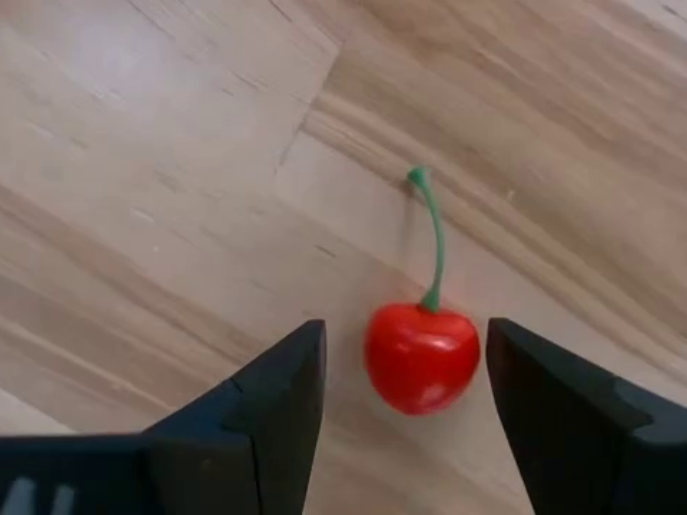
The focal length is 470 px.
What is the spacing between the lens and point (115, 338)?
12.9 cm

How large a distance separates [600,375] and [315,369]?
0.167ft

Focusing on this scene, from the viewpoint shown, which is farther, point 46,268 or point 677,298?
point 46,268

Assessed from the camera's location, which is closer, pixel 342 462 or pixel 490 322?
pixel 490 322

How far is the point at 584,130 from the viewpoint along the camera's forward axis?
102mm

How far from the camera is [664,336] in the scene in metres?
0.105

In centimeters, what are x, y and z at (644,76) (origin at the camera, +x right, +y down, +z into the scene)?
(6.6, -4.0, 9.8)

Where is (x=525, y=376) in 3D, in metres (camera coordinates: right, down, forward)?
(0.033, 0.022, 0.082)

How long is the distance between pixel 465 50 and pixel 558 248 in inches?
1.97

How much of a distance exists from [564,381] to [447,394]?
3.9cm

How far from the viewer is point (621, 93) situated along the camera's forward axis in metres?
0.100

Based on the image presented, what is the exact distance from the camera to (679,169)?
0.100 meters

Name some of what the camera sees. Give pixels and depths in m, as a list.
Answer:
- red cherry (422,355): 0.104 m

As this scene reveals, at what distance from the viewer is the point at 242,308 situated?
0.121m

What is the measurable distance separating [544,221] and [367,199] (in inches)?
1.64

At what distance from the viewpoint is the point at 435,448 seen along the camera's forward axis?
118mm

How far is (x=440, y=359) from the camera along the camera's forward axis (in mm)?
104
